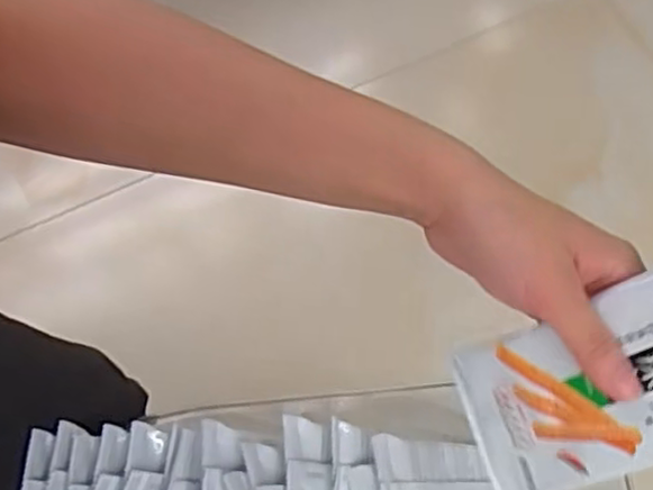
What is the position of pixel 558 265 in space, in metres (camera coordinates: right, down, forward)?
(0.092, 0.008, 0.283)

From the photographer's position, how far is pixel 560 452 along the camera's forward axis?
31.0cm

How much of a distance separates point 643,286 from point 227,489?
0.236 m

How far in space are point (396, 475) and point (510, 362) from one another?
11.9cm

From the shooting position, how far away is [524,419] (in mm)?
323

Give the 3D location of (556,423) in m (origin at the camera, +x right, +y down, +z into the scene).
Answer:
(0.102, 0.079, 0.311)

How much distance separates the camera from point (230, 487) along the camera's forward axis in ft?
1.289

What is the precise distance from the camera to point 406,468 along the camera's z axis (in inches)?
16.07

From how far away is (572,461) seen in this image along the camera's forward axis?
1.002ft

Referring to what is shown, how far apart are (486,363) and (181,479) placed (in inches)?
6.90

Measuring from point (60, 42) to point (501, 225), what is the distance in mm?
187

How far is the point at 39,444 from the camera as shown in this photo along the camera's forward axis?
1.341 ft

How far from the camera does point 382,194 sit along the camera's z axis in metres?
0.322

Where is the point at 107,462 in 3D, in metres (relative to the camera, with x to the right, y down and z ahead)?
(-0.110, 0.115, 0.412)

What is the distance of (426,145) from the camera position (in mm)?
308

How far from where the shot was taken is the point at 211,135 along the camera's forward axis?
328mm
